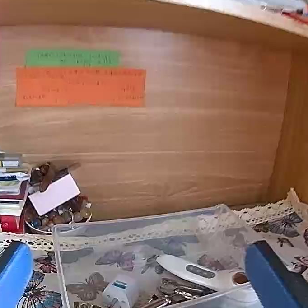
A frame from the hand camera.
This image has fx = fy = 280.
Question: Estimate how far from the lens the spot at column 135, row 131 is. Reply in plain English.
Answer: Relative to the camera, the spot at column 135, row 131 sits at a depth of 18.5 inches.

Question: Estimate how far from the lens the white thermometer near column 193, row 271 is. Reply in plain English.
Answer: Relative to the camera, the white thermometer near column 193, row 271 sits at a depth of 13.4 inches.

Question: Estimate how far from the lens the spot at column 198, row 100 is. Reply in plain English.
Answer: Relative to the camera, the spot at column 198, row 100 sits at a depth of 19.2 inches.

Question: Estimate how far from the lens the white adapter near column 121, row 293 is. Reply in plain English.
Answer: Relative to the camera, the white adapter near column 121, row 293 sits at a depth of 10.7 inches.

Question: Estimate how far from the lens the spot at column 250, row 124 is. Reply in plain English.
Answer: Relative to the camera, the spot at column 250, row 124 sits at a depth of 21.2 inches.

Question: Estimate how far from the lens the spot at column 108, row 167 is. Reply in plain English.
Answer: Relative to the camera, the spot at column 108, row 167 sits at a depth of 18.6 inches.

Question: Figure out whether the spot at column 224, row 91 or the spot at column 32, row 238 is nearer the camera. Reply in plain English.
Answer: In the depth comparison of the spot at column 32, row 238 and the spot at column 224, row 91, the closer one is the spot at column 32, row 238.

